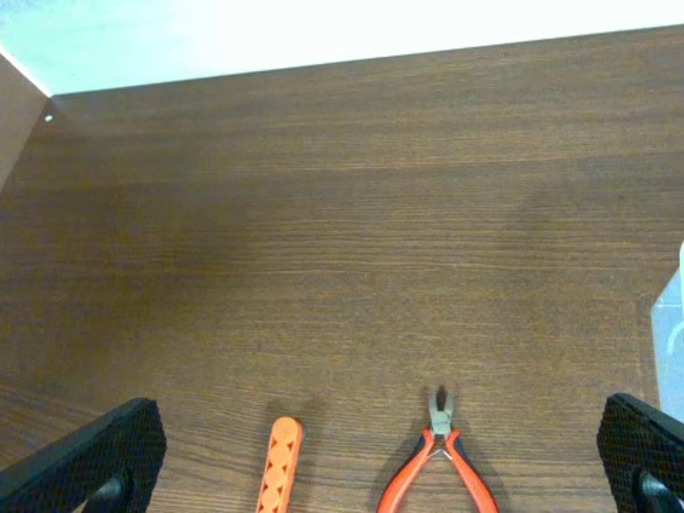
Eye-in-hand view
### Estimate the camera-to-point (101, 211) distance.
Estimated at 0.513 m.

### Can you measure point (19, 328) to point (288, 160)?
roughly 0.305 m

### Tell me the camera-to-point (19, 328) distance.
The camera is 0.472 m from point (19, 328).

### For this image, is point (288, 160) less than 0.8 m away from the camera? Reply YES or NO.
YES

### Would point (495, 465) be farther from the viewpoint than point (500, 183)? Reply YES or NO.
NO

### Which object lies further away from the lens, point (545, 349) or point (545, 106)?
Probably point (545, 106).

